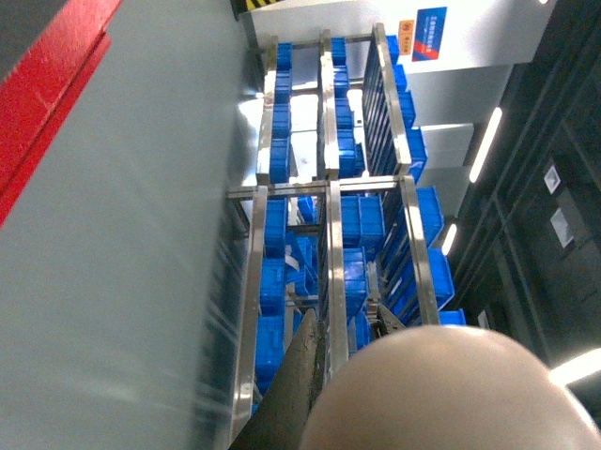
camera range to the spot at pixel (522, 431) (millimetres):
66
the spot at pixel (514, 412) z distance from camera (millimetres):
67
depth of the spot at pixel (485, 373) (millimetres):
74
